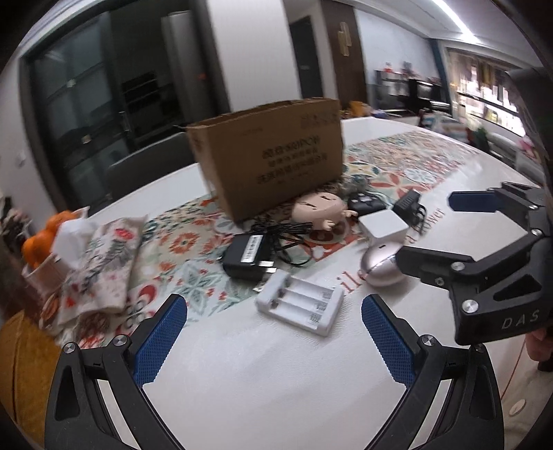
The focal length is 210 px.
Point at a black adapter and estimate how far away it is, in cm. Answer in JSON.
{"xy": [248, 255], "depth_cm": 22.1}
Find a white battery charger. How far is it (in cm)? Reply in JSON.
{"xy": [298, 302], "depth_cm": 19.6}
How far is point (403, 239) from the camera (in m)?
0.228
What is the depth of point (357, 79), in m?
2.303
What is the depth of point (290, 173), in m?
0.307
